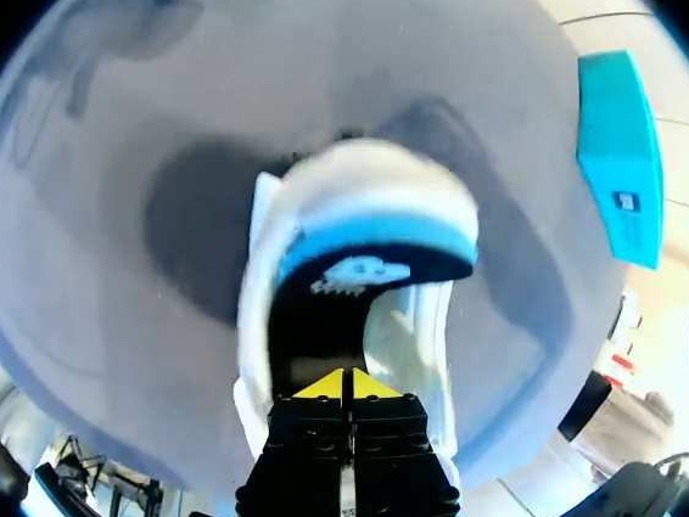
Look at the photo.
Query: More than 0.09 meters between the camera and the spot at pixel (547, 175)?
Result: Yes.
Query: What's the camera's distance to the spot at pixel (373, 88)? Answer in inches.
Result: 6.2 inches.
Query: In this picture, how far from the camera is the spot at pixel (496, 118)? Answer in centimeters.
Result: 18.8 centimeters.
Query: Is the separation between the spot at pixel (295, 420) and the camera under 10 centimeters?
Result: Yes.
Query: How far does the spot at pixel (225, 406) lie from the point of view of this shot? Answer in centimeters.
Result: 17.4 centimeters.
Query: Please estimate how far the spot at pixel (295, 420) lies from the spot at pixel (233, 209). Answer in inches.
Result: 5.1 inches.
